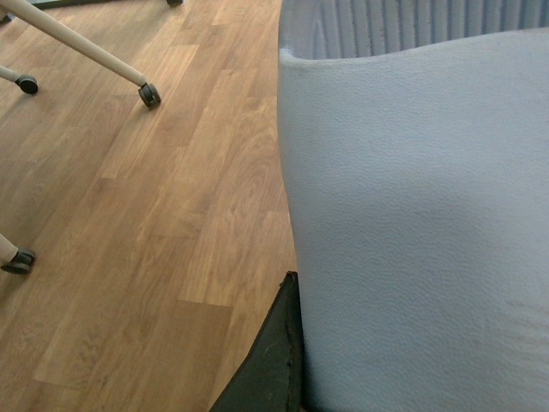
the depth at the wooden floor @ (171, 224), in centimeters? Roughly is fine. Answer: Measured from the camera, the wooden floor @ (171, 224) is 68 centimeters away.
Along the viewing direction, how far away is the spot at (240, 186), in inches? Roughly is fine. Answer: Seen from the camera, the spot at (240, 186) lies at a depth of 28 inches.
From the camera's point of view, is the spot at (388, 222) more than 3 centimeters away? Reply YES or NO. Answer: YES.
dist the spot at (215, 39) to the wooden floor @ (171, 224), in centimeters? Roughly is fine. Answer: The spot at (215, 39) and the wooden floor @ (171, 224) are 73 centimeters apart.
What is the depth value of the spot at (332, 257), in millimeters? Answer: The distance from the camera to the spot at (332, 257) is 67 millimeters.
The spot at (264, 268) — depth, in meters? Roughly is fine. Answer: The range from the camera to the spot at (264, 268) is 0.59 meters.
